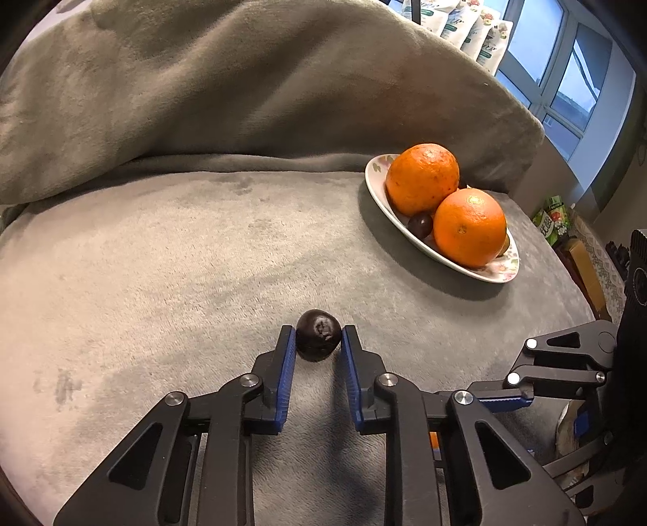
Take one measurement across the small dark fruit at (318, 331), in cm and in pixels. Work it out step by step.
Real size ≈ 2.7 cm
Edges: (318, 309), (318, 361)
Size in the image = 361 - 309 = 52 px
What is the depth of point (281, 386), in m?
0.077
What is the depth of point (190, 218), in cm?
16.1
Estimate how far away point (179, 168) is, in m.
0.192
